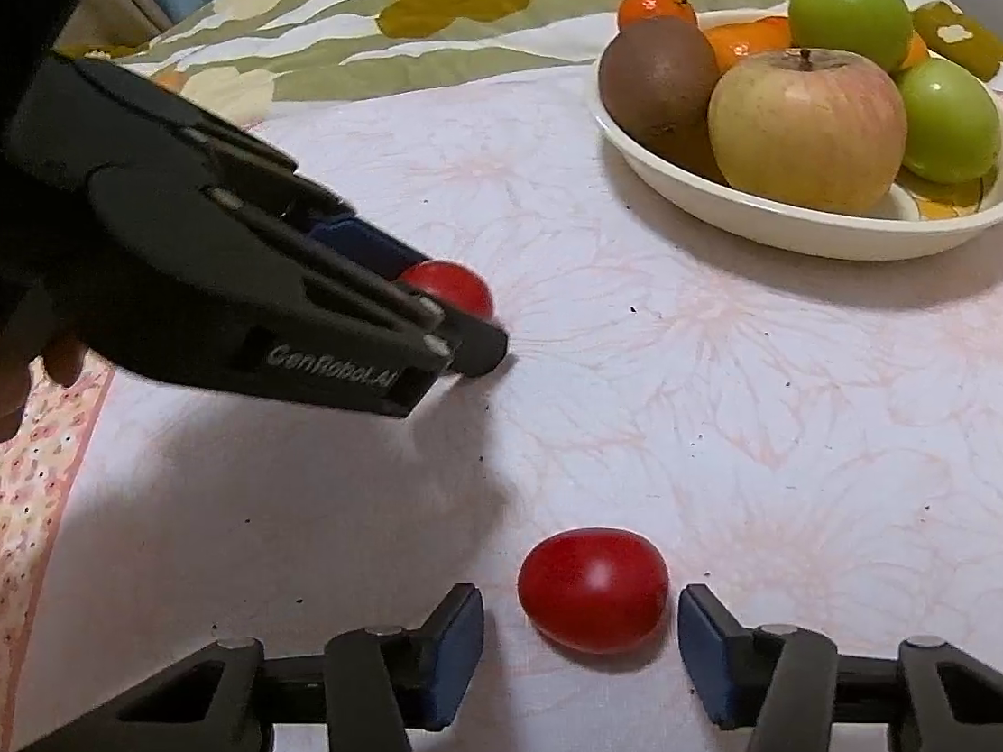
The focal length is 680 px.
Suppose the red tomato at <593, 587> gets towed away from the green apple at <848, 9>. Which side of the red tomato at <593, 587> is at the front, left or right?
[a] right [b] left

[b] left

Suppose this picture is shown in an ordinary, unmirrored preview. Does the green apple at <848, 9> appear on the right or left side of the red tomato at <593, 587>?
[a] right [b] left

[a] right

